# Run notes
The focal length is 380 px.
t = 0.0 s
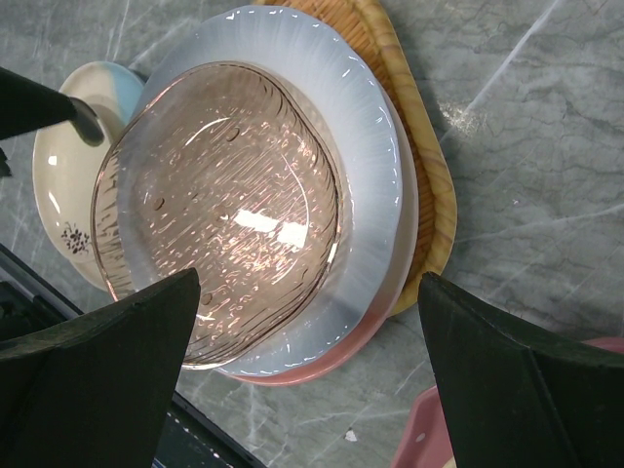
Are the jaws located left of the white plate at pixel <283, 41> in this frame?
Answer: no
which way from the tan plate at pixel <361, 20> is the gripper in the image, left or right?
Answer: left
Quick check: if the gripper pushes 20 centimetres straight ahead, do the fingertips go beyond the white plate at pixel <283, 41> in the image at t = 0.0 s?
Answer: yes
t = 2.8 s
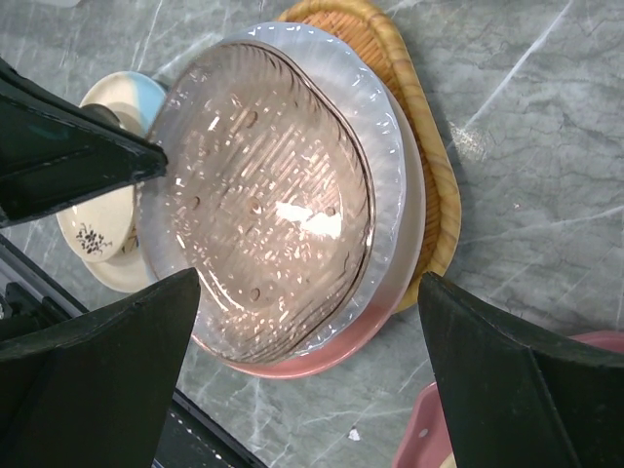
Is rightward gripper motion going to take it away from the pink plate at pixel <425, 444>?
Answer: no
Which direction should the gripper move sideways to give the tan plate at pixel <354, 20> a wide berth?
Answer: left
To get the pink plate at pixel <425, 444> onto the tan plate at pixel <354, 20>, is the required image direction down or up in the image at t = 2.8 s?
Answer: up
